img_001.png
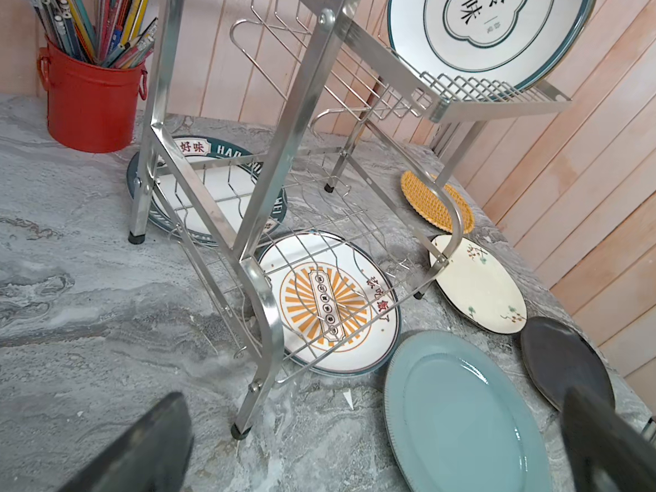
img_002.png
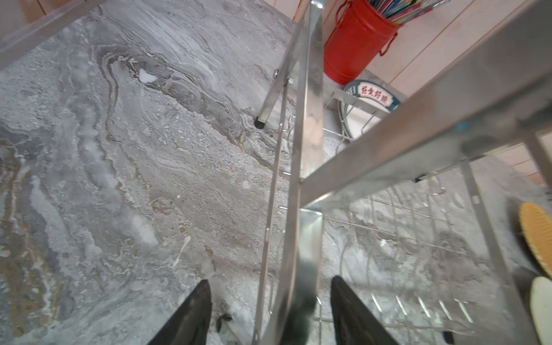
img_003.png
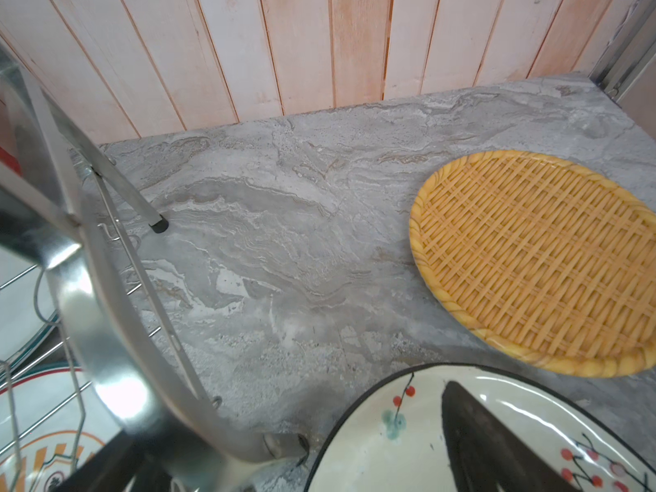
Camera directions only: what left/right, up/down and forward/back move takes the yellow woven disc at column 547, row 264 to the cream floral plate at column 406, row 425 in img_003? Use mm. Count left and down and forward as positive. [122, 87, -43]
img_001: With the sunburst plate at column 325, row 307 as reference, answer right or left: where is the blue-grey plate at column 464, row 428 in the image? right
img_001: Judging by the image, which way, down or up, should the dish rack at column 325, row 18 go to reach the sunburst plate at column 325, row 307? down
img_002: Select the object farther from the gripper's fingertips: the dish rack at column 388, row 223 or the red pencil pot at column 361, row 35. red pencil pot
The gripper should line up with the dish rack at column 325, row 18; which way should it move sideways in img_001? left
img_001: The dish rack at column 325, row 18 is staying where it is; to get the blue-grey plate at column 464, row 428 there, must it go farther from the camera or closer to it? closer
